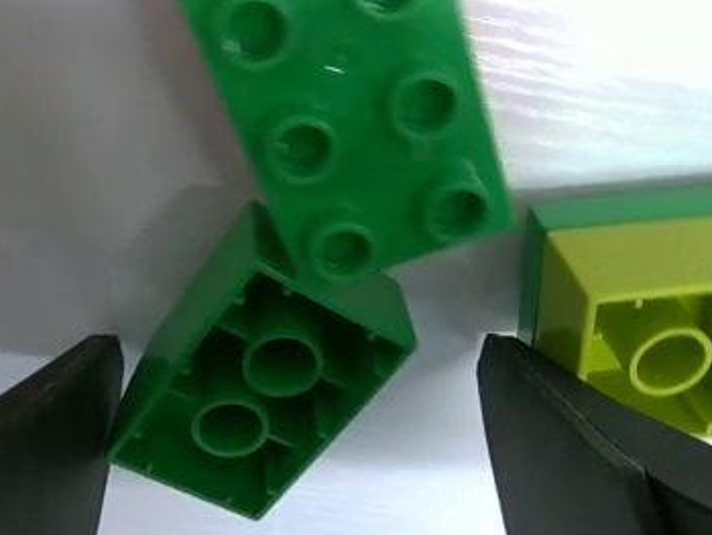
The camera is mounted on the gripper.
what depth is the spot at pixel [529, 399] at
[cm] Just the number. 12.1
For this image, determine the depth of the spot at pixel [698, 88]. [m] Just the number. 0.137
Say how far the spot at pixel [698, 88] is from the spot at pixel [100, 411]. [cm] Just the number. 11.5
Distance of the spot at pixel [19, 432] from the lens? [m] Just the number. 0.096
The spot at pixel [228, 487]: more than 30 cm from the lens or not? No
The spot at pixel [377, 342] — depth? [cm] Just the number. 12.9
